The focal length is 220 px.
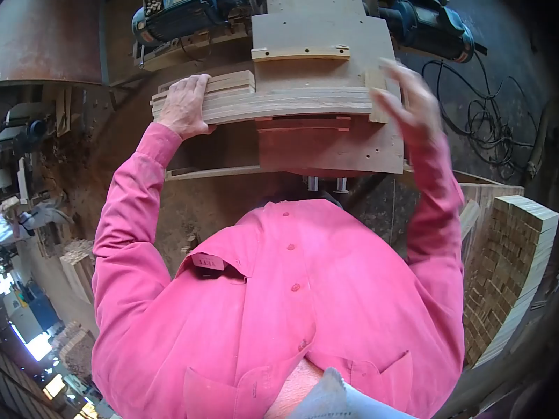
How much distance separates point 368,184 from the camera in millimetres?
1404

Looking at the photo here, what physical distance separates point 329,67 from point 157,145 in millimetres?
399

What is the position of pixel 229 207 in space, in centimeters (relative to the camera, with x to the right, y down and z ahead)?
(-37.8, -1.3, 159.7)

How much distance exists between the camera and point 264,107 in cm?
40.0

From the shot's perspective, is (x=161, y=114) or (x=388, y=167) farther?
(x=388, y=167)

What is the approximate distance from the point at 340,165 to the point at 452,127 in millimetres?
1552

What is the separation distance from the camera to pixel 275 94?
0.381m

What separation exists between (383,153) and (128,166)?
0.524m

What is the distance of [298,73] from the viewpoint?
1.345ft

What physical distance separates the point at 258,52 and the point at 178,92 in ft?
0.646

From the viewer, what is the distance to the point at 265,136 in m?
0.457

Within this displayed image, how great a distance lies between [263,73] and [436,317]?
1.817 feet

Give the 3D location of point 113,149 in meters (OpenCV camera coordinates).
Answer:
(-1.686, -0.628, 1.665)

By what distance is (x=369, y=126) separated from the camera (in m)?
0.414

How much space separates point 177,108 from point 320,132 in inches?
11.84

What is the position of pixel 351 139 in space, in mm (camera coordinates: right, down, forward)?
(160, -151, 435)

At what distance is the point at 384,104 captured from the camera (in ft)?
0.866

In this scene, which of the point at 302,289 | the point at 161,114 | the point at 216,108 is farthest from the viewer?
the point at 216,108

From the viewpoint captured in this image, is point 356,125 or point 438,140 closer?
point 438,140

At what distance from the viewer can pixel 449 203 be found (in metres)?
0.290

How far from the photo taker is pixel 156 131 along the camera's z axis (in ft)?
1.107

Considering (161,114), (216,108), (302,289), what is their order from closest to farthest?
(302,289), (161,114), (216,108)
